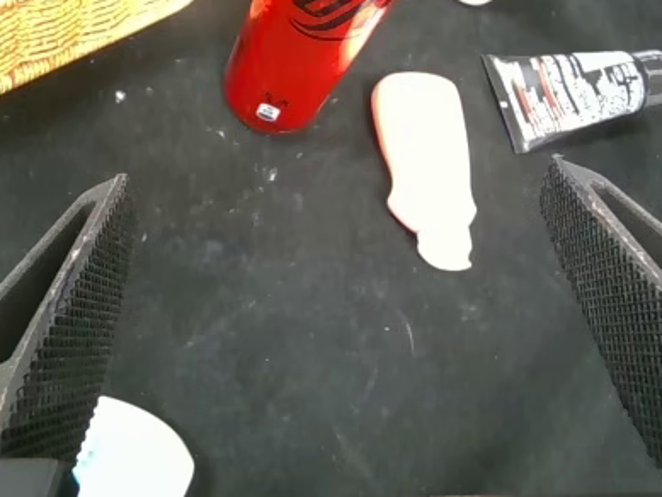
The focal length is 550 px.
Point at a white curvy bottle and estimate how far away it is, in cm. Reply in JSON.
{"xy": [416, 96], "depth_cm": 31.9}
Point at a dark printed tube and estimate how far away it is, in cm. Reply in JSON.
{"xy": [564, 92], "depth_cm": 37.3}
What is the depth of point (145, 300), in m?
0.253
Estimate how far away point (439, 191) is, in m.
0.303
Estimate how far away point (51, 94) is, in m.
0.274
